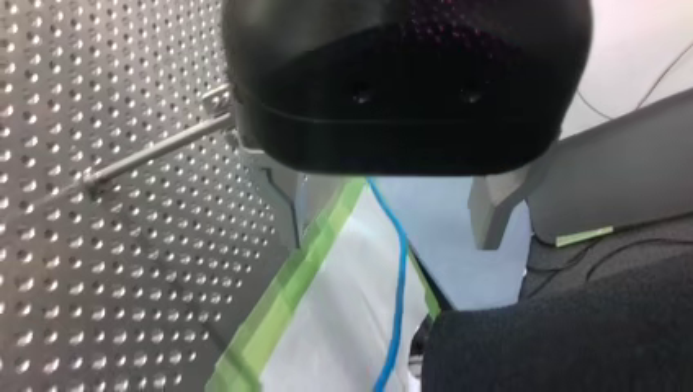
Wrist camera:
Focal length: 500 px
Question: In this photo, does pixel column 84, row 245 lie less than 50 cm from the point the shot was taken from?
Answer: Yes

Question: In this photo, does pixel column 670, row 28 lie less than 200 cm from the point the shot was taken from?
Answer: Yes

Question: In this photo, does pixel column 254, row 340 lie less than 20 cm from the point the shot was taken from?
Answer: No

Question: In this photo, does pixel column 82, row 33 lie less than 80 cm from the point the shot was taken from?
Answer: Yes

